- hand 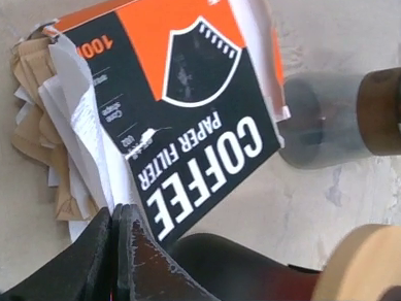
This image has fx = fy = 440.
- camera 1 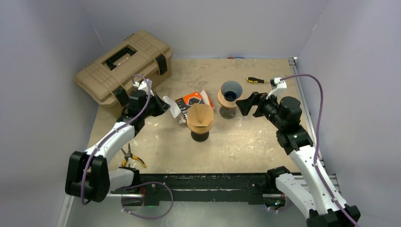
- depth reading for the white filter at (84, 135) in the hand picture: 0.202 m.
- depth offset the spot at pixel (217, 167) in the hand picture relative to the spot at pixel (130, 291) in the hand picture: 0.203 m.
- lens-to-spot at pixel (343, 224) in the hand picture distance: 0.483 m.
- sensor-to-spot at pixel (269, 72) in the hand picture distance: 0.321 m.
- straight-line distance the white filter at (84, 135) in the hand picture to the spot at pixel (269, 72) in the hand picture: 0.164 m.
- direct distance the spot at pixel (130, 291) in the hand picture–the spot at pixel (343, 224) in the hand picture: 0.438 m.
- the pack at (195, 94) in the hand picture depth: 0.267 m.
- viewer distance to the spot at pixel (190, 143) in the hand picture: 0.264 m.
